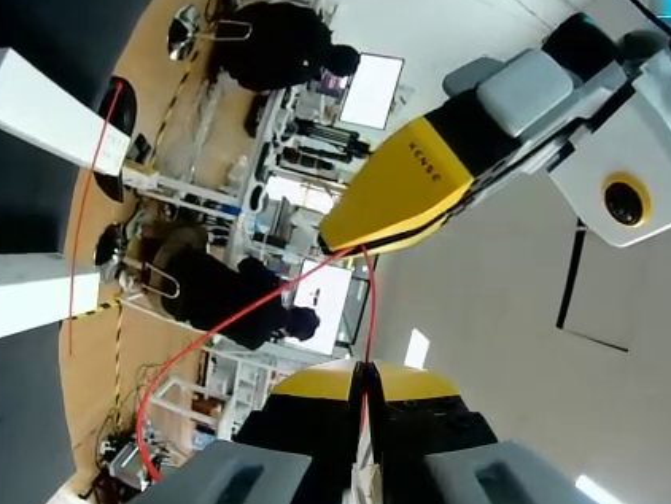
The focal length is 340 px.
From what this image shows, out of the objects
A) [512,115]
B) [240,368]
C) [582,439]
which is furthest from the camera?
[240,368]

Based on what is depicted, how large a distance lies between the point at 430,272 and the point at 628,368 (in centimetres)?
303.4

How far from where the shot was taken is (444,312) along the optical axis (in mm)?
3320

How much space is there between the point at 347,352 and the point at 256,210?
4699 mm

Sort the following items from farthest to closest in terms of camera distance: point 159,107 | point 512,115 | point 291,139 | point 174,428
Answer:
point 174,428, point 291,139, point 159,107, point 512,115

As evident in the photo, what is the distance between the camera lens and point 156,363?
270.2 cm

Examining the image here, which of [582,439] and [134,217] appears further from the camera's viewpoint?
[134,217]

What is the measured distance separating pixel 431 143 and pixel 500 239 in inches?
110.16

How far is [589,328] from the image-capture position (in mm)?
1357

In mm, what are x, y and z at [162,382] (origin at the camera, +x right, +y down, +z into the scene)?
(-1747, 1342, 2881)

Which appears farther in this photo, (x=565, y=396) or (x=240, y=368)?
(x=240, y=368)

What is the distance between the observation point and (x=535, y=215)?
82.90 inches

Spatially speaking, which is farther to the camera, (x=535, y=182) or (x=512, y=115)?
(x=535, y=182)

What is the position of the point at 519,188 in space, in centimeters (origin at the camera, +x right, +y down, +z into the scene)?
(148.2, -49.2, 238.7)

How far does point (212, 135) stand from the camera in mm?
2832

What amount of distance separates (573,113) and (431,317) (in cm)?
375.4

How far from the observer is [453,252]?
3487 mm

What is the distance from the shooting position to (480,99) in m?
0.091

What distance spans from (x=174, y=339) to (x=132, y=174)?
7.112ft

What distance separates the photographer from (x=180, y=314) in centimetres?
155.6

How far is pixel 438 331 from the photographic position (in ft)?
10.959

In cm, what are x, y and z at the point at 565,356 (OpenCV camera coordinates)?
(124.9, 62.7, 148.2)

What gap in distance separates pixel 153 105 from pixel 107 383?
186.5cm
